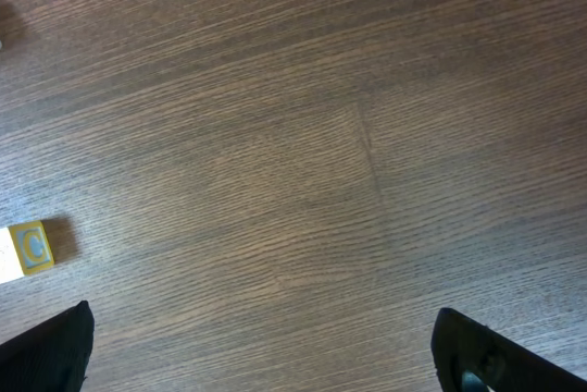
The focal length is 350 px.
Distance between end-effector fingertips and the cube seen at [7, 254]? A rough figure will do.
17 cm
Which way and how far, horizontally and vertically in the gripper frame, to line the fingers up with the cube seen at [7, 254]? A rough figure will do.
14 cm left, 4 cm down
